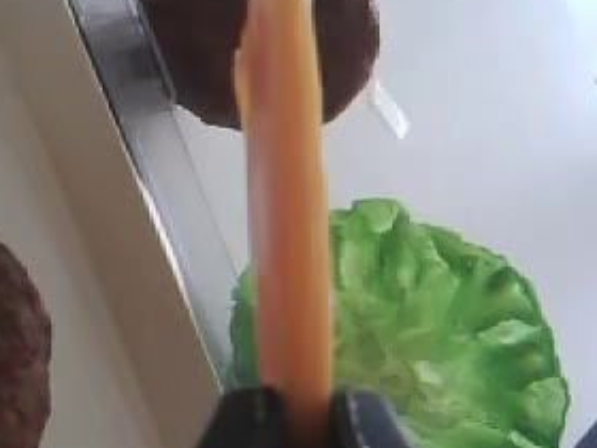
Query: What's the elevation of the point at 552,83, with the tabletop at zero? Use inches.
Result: 0.0
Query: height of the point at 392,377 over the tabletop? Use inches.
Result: 1.9
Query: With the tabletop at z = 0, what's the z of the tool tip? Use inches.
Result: 6.5
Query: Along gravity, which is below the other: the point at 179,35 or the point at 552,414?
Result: point at 179,35
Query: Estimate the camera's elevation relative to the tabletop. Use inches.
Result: 9.7
